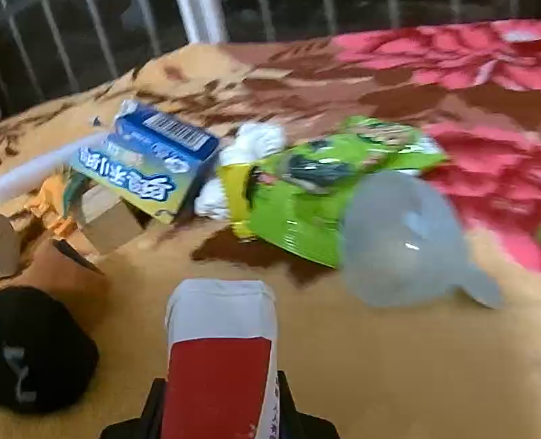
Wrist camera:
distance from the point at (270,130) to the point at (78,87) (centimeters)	70
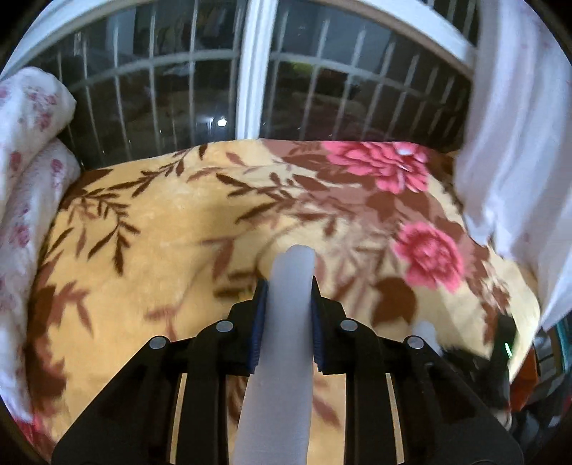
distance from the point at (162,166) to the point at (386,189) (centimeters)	51
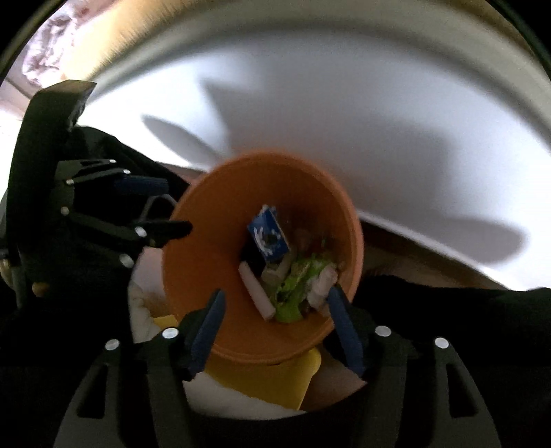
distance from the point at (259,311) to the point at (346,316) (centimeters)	29
